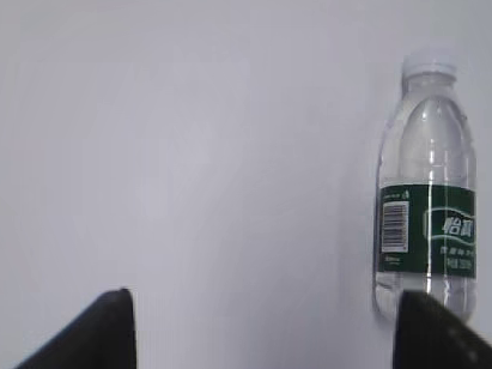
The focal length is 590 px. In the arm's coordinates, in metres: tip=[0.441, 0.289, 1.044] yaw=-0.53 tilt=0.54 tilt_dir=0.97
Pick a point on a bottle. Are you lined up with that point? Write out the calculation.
Bottle: at (427, 198)
Spot straight below the gripper: (238, 300)
Offset right in the image ≈ 0.113 m
Offset up in the image ≈ 0.064 m
Image right, in the arm's axes = (cos(yaw), sin(yaw)) = (cos(-0.53), sin(-0.53)) = (0.863, -0.506)
Image up, in the arm's axes = (-sin(yaw), cos(yaw)) = (0.506, 0.863)
Move = offset right * image right + offset up * image up = 0.113 * (0.863, -0.506) + 0.064 * (0.506, 0.863) = (0.130, -0.002) m
Target = tip + move = (0.441, 0.289) + (0.130, -0.002) = (0.571, 0.287) m
Length of the move = sqrt(0.130^2 + (-0.002)^2) = 0.130 m
Lined up (within 0.02 m)? 0.130 >= 0.02, so no
